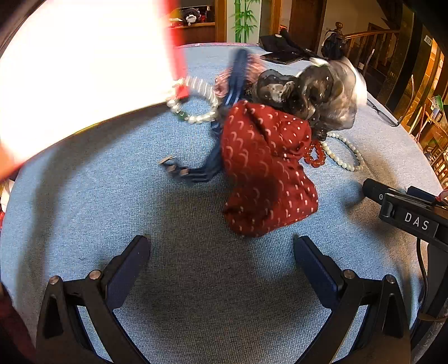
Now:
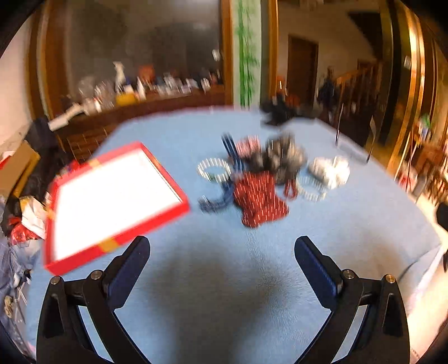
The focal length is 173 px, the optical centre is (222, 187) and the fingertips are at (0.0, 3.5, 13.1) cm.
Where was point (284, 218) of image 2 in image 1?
[307, 218]
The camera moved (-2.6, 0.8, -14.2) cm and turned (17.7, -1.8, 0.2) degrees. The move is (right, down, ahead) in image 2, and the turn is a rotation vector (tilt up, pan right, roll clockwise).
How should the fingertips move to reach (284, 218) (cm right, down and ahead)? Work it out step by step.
Match in image 1: (307, 218)
Lens distortion: large, but it has little effect on this depth
Corrected for the turn = (307, 218) rotated by (-17.7, 1.8, -0.2) degrees = (324, 279)
Disparity in y = 279 − 218 = 61 px
Pixels from centre = 279 − 187 = 92 px
Depth = (focal length × move down − pixels from centre × move ahead) ÷ disparity = (173 × 0.8 − 92 × (-14.2)) ÷ 61 = (138.4 − (-1306.4)) ÷ 61 = 1444.8 ÷ 61 = 23.7 cm
Right of the camera ≈ 9.1 cm
Down from the camera ≈ 4.5 cm
Offset = (right, down, depth) − fingertips = (9.1, 4.5, 23.7) − (0.0, 3.5, 13.1) = (9.1, 1.0, 10.6) cm
Would closing now pinch that exact spot? no
